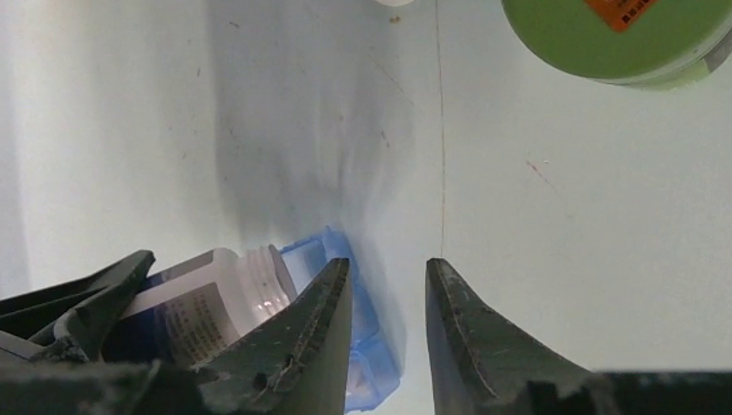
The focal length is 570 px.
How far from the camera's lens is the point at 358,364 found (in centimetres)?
26.5

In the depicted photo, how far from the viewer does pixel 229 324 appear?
0.241 m

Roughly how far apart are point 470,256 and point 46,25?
33.9 cm

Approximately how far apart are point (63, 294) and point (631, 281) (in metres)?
0.233

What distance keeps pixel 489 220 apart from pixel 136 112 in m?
0.238

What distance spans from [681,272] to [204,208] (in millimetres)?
252

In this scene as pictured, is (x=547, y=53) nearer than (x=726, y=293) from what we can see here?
Yes

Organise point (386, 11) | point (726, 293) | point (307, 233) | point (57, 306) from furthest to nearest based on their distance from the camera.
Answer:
point (307, 233) → point (386, 11) → point (57, 306) → point (726, 293)

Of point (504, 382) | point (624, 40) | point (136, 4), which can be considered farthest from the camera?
point (136, 4)

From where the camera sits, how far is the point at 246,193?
318 millimetres

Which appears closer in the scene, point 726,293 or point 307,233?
point 726,293

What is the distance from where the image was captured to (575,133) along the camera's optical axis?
0.217m

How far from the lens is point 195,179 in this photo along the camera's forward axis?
13.37 inches

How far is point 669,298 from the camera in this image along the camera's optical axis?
0.681ft

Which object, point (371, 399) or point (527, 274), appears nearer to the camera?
point (527, 274)

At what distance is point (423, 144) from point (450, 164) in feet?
0.052

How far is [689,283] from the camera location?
203 millimetres

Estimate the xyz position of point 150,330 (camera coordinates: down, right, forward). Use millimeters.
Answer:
(51, -90, 242)

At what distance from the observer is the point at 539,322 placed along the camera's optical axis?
237 millimetres

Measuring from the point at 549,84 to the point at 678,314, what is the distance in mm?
100

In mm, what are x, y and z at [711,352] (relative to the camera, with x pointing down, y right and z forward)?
(53, 128, 202)

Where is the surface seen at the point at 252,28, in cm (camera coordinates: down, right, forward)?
(-9.4, -5.9, 29.9)

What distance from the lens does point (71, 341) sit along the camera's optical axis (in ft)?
0.569
